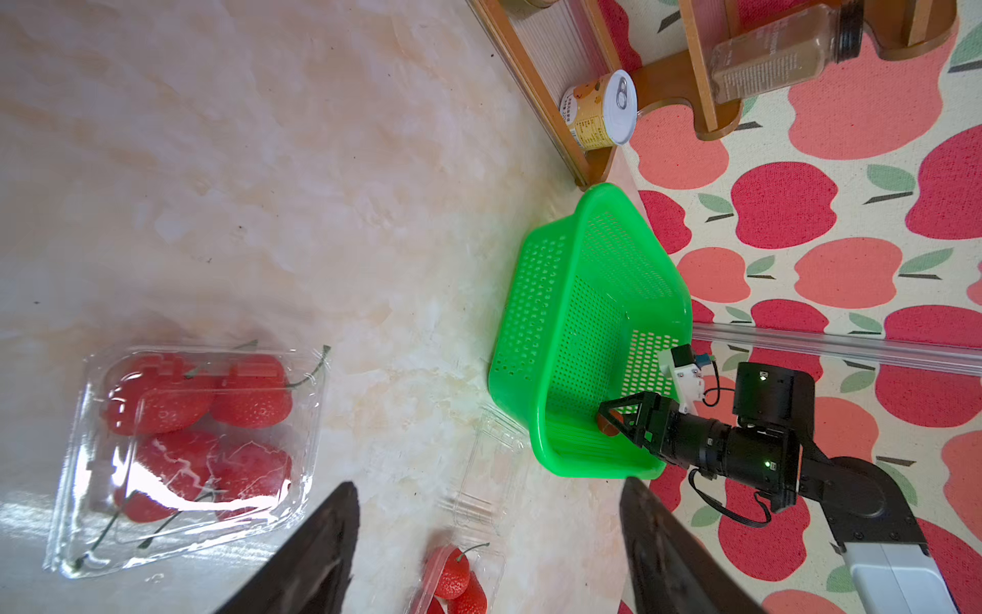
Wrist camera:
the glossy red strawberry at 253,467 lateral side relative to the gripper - left
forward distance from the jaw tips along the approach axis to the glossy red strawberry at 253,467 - 6.8 centimetres
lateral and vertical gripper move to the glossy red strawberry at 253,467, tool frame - left: 12.8 centimetres, down: 7.4 centimetres
